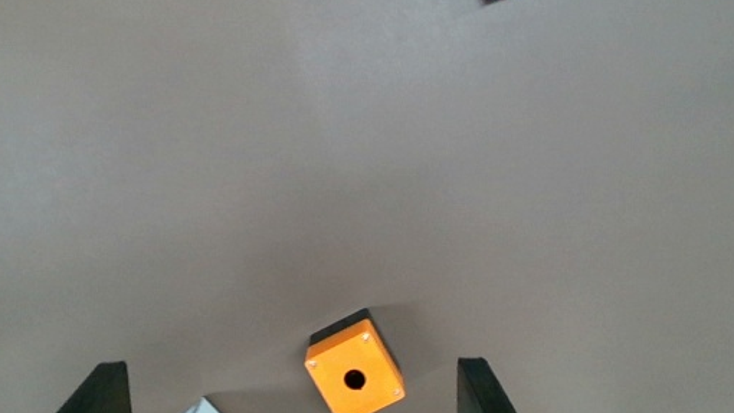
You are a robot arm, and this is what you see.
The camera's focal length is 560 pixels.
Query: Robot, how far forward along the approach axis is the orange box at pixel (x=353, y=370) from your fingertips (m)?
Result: about 0.365 m
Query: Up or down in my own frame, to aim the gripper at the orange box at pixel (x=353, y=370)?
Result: down
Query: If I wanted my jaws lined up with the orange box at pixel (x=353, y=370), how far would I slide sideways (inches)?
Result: right by 1.5 in
